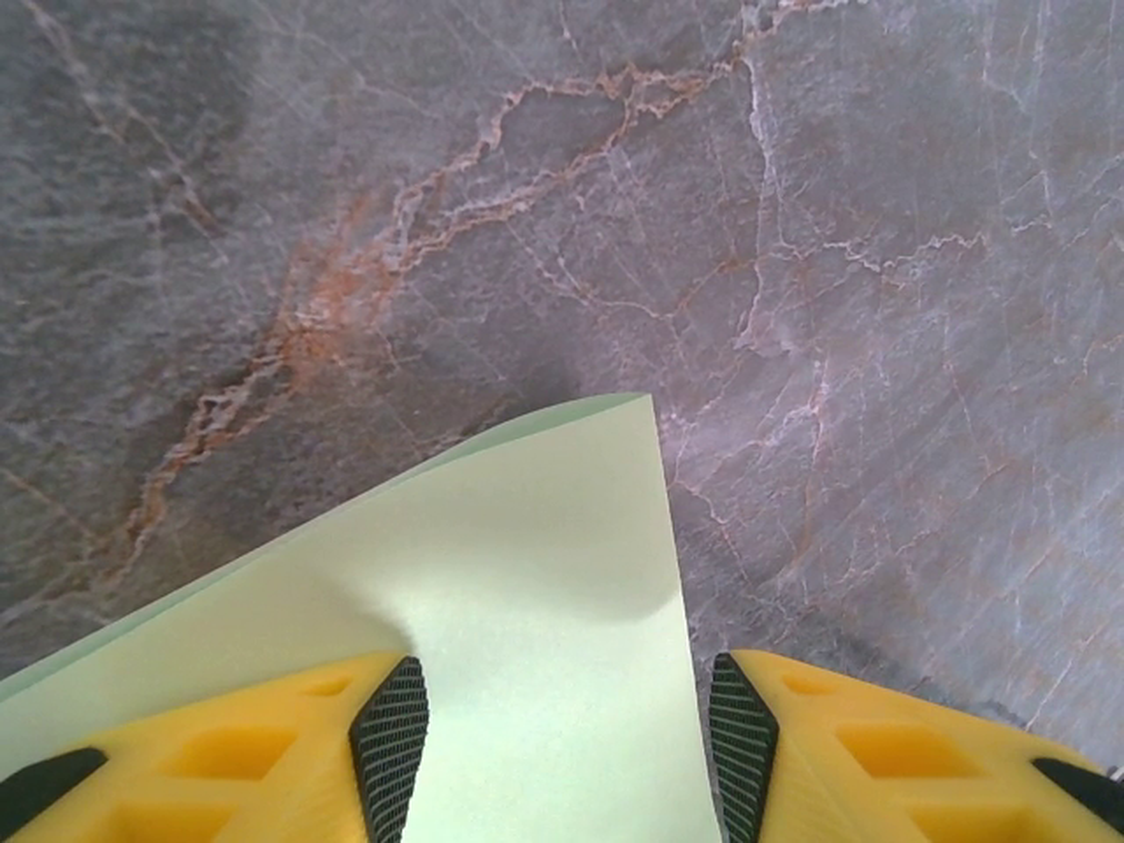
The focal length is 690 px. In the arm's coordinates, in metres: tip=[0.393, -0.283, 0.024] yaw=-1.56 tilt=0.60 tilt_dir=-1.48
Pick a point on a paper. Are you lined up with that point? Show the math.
Paper: pixel (513, 562)
Where the gripper would land if lowered straight down: (529, 644)
Error right in the image ≈ -0.002 m
Error up in the image ≈ 0.015 m
Image right, in the arm's axes = (cos(yaw), sin(yaw)) = (cos(-1.56), sin(-1.56)) = (0.011, -1.000)
Image up, in the arm's axes = (-sin(yaw), cos(yaw)) = (1.000, 0.011)
Move = error right × image right + error up × image up = -0.002 × (0.011, -1.000) + 0.015 × (1.000, 0.011) = (0.015, 0.002) m
New position = tip + move = (0.393, -0.283) + (0.015, 0.002) = (0.408, -0.281) m
Length of the move = √(0.015² + 0.002²) = 0.015 m
Lined up (within 0.02 m)? 0.015 < 0.02, so yes
